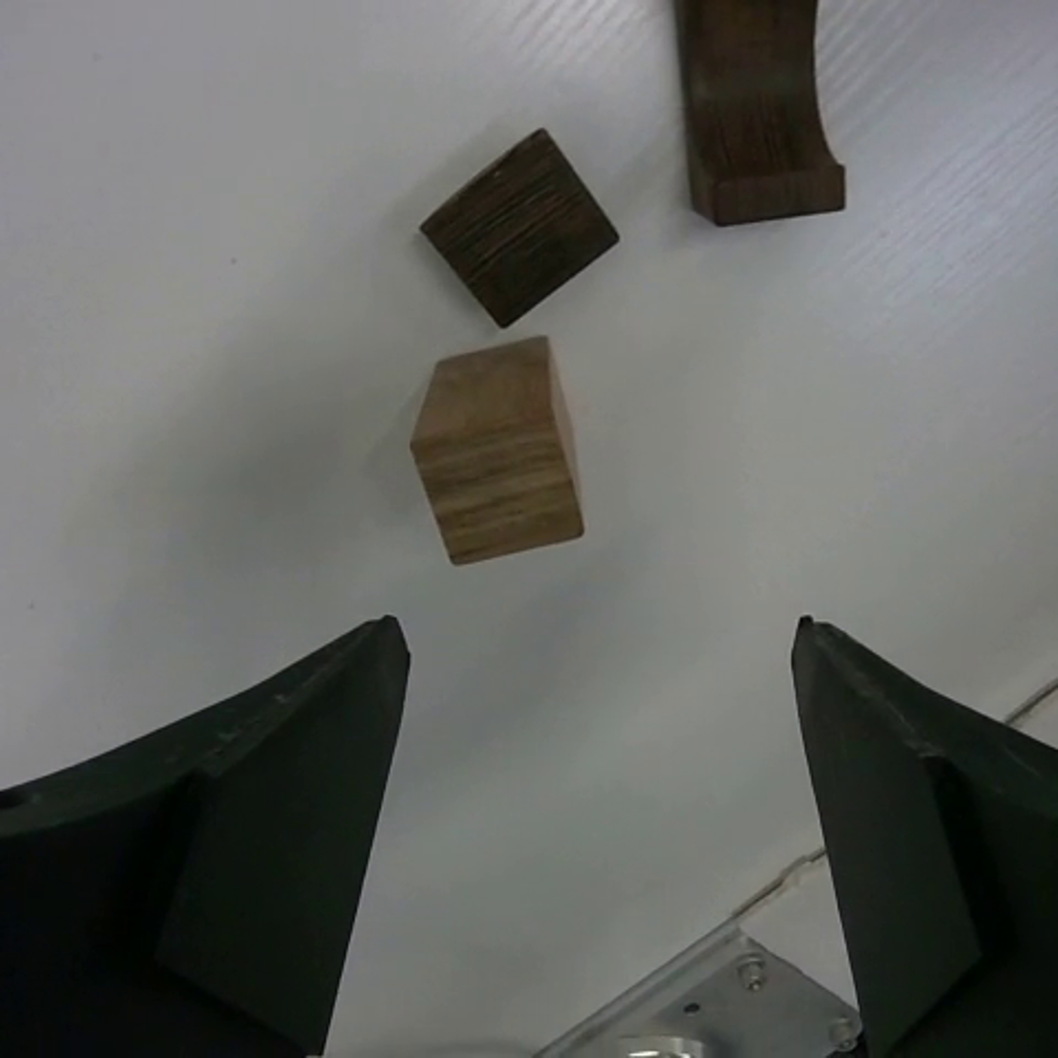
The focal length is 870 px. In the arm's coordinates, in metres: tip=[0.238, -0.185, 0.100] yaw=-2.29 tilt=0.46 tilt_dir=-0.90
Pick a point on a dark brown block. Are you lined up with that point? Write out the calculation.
Dark brown block: pixel (525, 225)
Spot straight below the gripper: (585, 541)
Gap right in the picture ≈ -0.009 m
Gap up in the picture ≈ 0.061 m
Picture right, in the arm's axes = (cos(yaw), sin(yaw)) = (cos(-2.29), sin(-2.29)) = (-0.659, -0.752)
Picture up, in the arm's axes = (-sin(yaw), cos(yaw)) = (0.752, -0.659)
Move = gap right × picture right + gap up × picture up = -0.009 × (-0.659, -0.752) + 0.061 × (0.752, -0.659) = (0.052, -0.033) m
New position = tip + move = (0.238, -0.185) + (0.052, -0.033) = (0.290, -0.218) m
Distance to move = √(0.052² + (-0.033)²) = 0.062 m
Lined up (within 0.02 m)? 0.062 ≥ 0.02, so no
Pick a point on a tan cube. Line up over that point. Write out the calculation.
Tan cube: pixel (490, 446)
Spot straight below the gripper: (585, 541)
Gap right in the picture ≈ -0.018 m
Gap up in the picture ≈ 0.022 m
Picture right, in the arm's axes = (cos(yaw), sin(yaw)) = (cos(-2.29), sin(-2.29)) = (-0.659, -0.752)
Picture up, in the arm's axes = (-sin(yaw), cos(yaw)) = (0.752, -0.659)
Move = gap right × picture right + gap up × picture up = -0.018 × (-0.659, -0.752) + 0.022 × (0.752, -0.659) = (0.028, -0.001) m
New position = tip + move = (0.238, -0.185) + (0.028, -0.001) = (0.266, -0.186) m
Distance to move = √(0.028² + (-0.001)²) = 0.028 m
Lined up before the move (within 0.02 m)? 0.028 ≥ 0.02, so no
